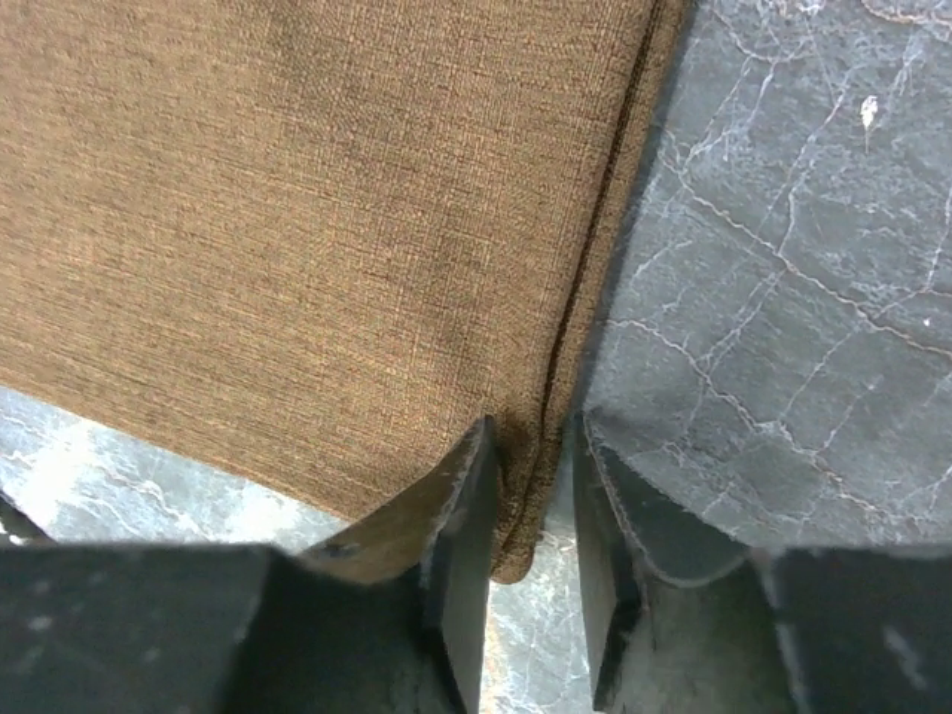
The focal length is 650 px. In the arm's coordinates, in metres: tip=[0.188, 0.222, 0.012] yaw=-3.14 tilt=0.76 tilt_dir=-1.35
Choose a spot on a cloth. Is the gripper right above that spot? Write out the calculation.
Cloth: pixel (269, 201)
Where the gripper would land: (537, 428)
Error right in the picture ~ -0.068 m
Error up in the picture ~ 0.054 m
Picture right, in the arm's axes = (cos(yaw), sin(yaw)) = (cos(-3.14), sin(-3.14)) = (-1.000, -0.002)
Picture up, in the arm's axes = (-sin(yaw), cos(yaw)) = (0.002, -1.000)
Move = error right * picture right + error up * picture up = -0.068 * (-1.000, -0.002) + 0.054 * (0.002, -1.000) = (0.068, -0.054) m
Goal = tip + move = (0.188, 0.222) + (0.068, -0.054) = (0.256, 0.168) m
Length of the move = sqrt(0.068**2 + (-0.054)**2) = 0.087 m
Lined up (within 0.02 m)? 0.087 >= 0.02, so no
